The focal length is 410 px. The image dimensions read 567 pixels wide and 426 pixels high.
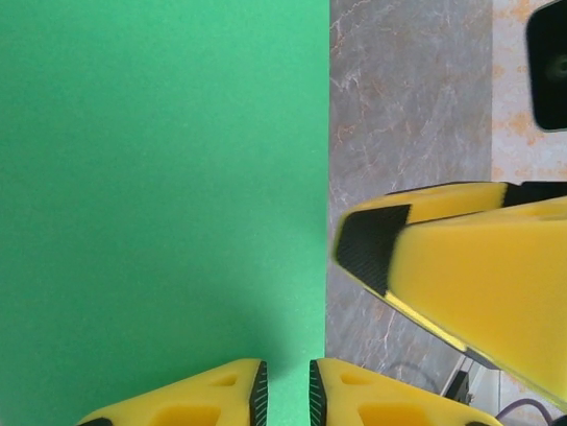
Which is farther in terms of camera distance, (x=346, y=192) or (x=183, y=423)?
(x=346, y=192)

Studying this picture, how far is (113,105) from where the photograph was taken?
72 millimetres

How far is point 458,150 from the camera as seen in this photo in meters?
0.42

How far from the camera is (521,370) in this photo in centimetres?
7.3

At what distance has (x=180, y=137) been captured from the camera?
78 mm

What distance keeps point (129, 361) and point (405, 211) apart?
83mm

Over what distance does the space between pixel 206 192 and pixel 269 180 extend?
0.01 meters

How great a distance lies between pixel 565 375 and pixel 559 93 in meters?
0.11

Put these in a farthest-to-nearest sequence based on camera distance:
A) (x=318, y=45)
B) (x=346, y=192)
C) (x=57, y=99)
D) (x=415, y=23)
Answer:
(x=415, y=23)
(x=346, y=192)
(x=318, y=45)
(x=57, y=99)

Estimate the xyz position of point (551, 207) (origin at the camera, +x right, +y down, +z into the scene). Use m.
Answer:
(0.056, -0.001, 0.085)

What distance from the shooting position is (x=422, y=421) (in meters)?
0.07

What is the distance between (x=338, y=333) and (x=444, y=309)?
0.601 feet

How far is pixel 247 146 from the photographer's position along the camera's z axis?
86mm

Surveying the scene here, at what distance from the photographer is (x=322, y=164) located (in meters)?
0.10

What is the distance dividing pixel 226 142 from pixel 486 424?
66 mm

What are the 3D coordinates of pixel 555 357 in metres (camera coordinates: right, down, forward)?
(0.047, 0.025, 0.069)

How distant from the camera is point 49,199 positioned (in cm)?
7.1

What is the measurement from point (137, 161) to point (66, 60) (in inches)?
0.78

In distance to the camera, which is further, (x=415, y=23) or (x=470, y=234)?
(x=415, y=23)

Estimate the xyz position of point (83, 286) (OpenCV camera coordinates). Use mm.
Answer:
(-37, 14, 75)

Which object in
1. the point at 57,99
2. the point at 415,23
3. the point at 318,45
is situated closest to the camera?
the point at 57,99

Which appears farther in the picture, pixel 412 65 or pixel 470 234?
pixel 412 65

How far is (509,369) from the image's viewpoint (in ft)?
0.24
